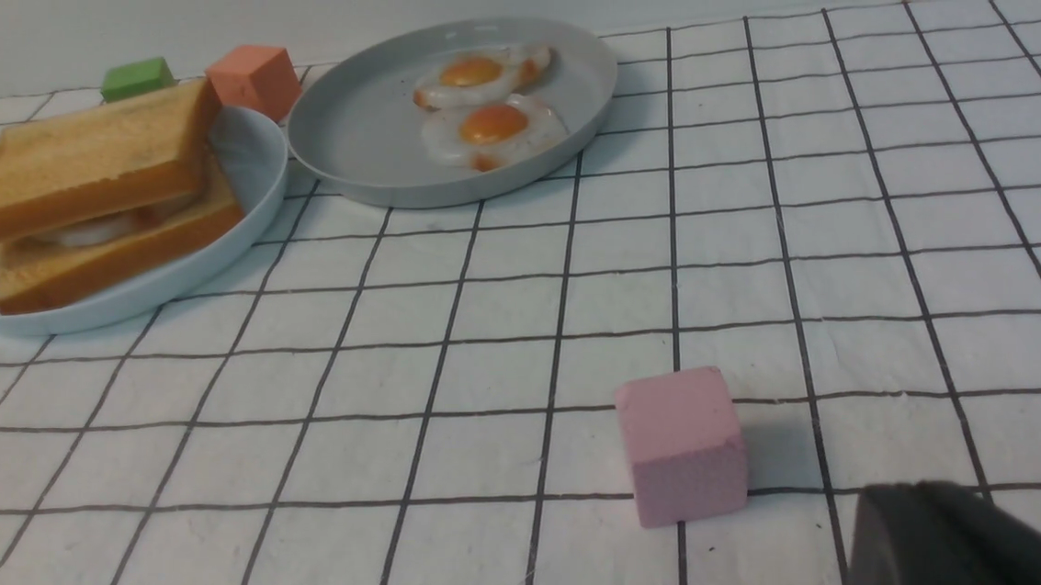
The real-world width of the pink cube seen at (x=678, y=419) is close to thirty-four millimetres.
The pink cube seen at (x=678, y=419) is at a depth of two hundred fifty-seven millimetres.
